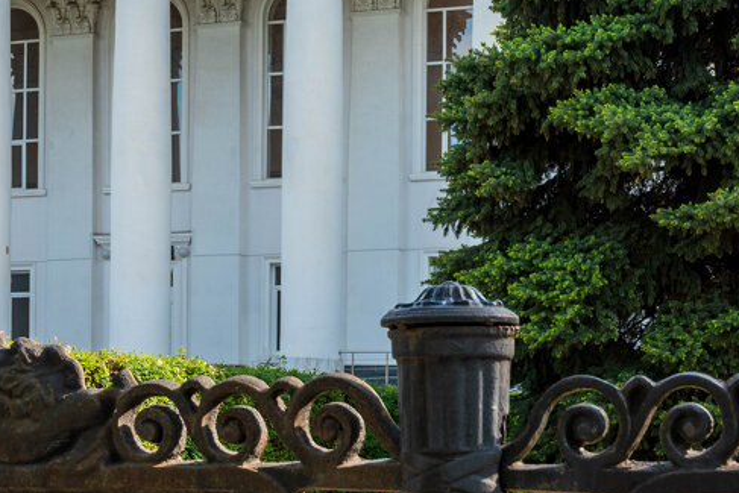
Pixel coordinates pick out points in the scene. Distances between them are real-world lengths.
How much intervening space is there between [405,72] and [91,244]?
22.0 feet

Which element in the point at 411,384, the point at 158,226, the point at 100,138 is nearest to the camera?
the point at 411,384

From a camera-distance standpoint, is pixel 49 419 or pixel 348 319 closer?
pixel 49 419

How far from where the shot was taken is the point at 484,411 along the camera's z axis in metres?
2.50

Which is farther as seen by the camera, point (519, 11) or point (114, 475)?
point (519, 11)

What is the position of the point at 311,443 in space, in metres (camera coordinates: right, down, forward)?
(-0.10, 0.34, 2.58)

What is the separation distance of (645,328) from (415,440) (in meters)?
11.4

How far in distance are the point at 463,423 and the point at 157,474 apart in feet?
1.88

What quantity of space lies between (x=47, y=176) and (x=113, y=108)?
13.6 ft

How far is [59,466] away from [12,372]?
19 cm

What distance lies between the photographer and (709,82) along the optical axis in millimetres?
13338

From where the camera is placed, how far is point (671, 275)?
13623 mm

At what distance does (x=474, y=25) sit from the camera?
21.6m

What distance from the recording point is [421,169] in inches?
994

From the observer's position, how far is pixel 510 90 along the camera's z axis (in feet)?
44.1

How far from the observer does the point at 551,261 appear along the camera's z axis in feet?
43.3

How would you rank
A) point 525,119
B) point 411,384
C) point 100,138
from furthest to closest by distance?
point 100,138 > point 525,119 > point 411,384

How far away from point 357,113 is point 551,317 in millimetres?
13000

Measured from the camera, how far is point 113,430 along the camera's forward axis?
267 cm

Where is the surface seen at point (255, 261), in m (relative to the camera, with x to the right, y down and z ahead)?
(-2.05, 0.27, 26.28)

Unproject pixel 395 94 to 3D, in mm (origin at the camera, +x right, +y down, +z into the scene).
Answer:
(444, -2642, 25416)

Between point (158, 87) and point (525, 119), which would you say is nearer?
point (525, 119)

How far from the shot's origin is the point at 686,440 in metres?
2.45
